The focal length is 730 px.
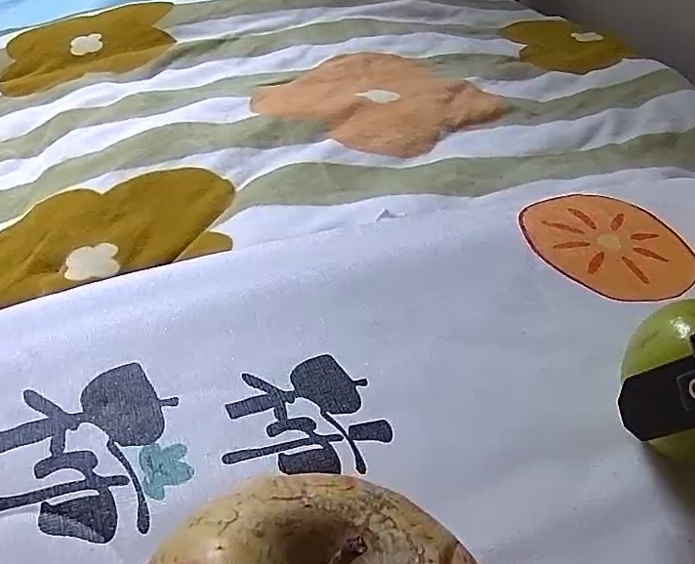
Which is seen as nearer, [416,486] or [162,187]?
[416,486]

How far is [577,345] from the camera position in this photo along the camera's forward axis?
26.4cm

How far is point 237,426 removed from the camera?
227 mm

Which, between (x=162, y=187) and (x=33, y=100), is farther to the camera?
(x=33, y=100)

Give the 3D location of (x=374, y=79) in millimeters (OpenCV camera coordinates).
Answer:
(35, -261, 908)

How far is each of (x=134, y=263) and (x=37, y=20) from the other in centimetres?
101.4

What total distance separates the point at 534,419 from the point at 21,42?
42.34 inches

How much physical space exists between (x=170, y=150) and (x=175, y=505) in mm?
601

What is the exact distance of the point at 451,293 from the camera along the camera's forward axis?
28.4 cm

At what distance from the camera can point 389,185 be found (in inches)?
27.71

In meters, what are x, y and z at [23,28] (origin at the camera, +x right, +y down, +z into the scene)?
(-0.520, -0.449, 1.084)

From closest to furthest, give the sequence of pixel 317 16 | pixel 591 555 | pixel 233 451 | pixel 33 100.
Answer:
pixel 591 555 < pixel 233 451 < pixel 33 100 < pixel 317 16

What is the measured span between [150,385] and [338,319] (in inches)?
2.87

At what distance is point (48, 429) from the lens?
22.2 cm

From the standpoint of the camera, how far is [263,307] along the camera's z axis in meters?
0.274

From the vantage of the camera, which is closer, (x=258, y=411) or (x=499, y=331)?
(x=258, y=411)

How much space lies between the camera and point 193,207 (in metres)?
0.663

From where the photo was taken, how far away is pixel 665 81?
3.010 ft

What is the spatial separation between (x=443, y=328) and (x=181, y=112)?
2.113 ft

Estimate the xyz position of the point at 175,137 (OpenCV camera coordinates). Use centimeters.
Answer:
(-18.1, -16.2, 76.4)

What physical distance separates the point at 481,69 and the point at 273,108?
0.311 metres

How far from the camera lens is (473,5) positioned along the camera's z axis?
121.8 cm

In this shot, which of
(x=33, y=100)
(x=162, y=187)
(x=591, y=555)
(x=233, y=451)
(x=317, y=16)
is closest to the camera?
(x=591, y=555)
